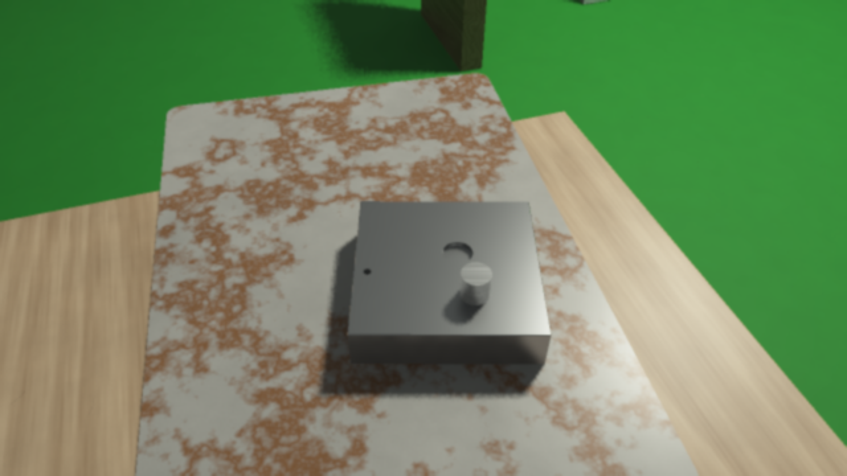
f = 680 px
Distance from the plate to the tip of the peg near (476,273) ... 0.018 m
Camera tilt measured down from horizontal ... 45°
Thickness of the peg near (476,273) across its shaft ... 0.019 m
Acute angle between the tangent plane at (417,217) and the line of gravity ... 90°
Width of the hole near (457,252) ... 0.020 m
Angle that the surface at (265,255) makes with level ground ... 0°
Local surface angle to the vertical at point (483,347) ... 0°
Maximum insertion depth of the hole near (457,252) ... 0.004 m
